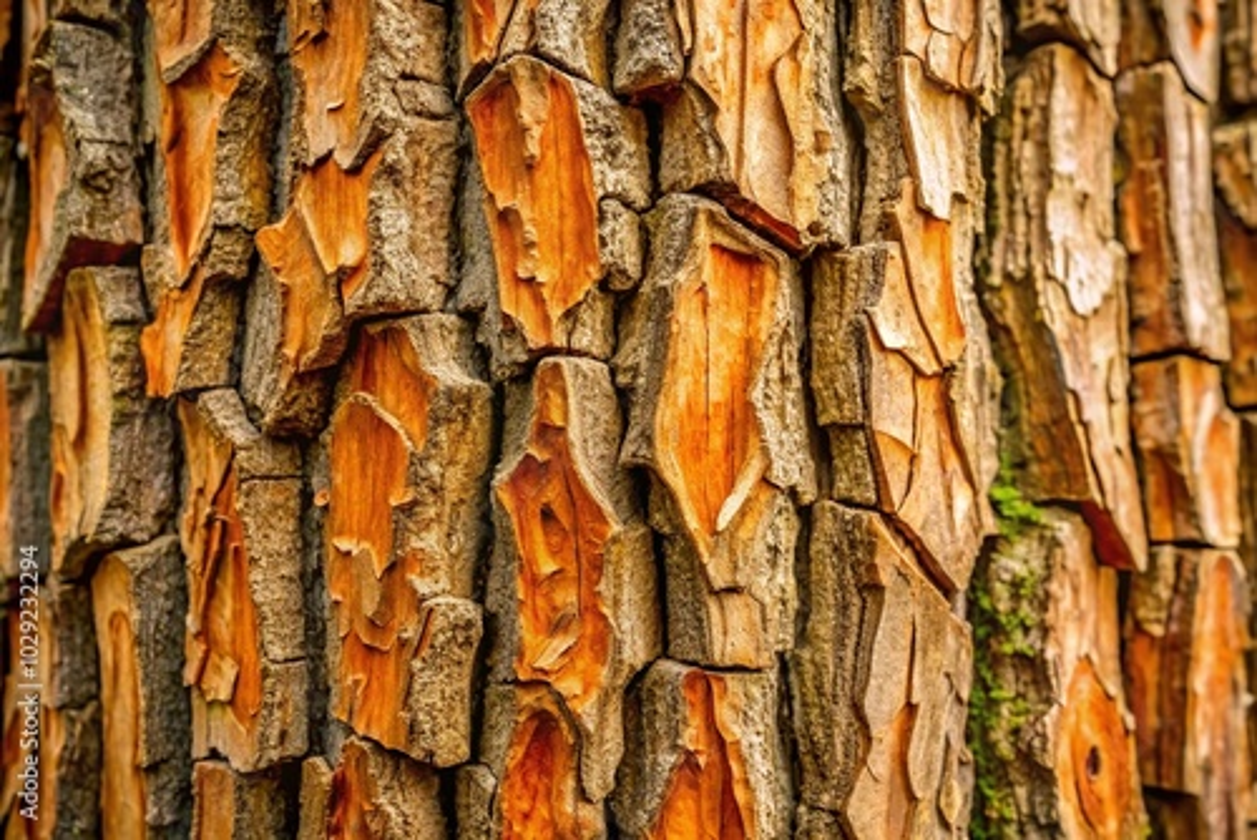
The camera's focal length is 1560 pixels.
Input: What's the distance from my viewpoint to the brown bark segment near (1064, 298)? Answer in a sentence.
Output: It's roughly 0.436 metres from the lens.
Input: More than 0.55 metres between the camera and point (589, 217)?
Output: no
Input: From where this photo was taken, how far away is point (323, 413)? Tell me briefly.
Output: About 0.396 metres from the camera.
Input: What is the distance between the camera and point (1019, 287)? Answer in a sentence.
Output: That's 0.433 metres.
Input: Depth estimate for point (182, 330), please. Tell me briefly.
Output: Close to 0.408 metres.
